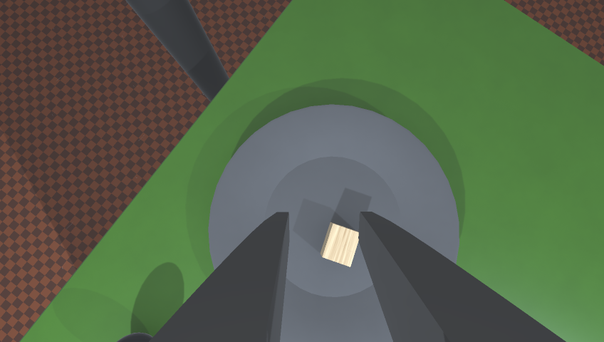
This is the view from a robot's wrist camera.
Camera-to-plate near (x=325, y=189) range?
30.1 cm
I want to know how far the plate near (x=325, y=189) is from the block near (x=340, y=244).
6.3 cm
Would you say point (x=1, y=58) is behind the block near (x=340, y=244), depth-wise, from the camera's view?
yes
